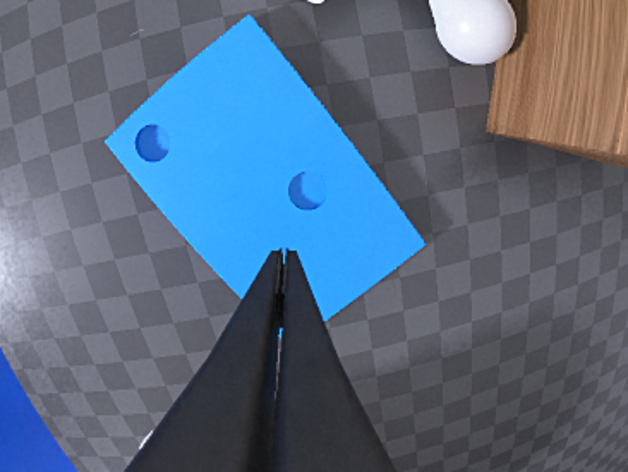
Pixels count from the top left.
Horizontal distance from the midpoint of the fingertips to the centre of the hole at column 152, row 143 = 6.0 centimeters
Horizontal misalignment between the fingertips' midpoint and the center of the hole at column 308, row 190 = 1.8 centimeters
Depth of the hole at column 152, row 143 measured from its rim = 0.5 centimeters
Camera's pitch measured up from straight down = 19 degrees
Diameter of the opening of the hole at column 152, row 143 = 1.4 centimeters
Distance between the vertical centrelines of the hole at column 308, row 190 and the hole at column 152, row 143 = 6.1 centimeters
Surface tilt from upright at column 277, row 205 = 90 degrees
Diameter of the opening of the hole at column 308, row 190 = 1.5 centimeters
